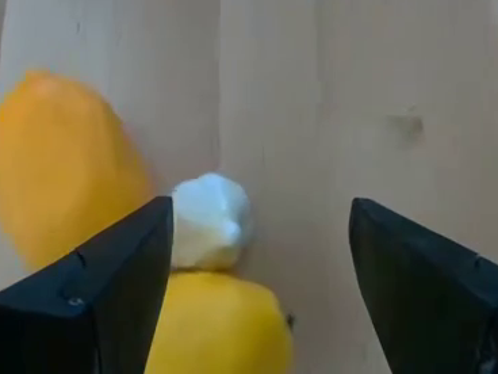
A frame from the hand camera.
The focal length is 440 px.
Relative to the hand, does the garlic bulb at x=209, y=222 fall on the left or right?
left

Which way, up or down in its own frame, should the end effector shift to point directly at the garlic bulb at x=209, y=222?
down

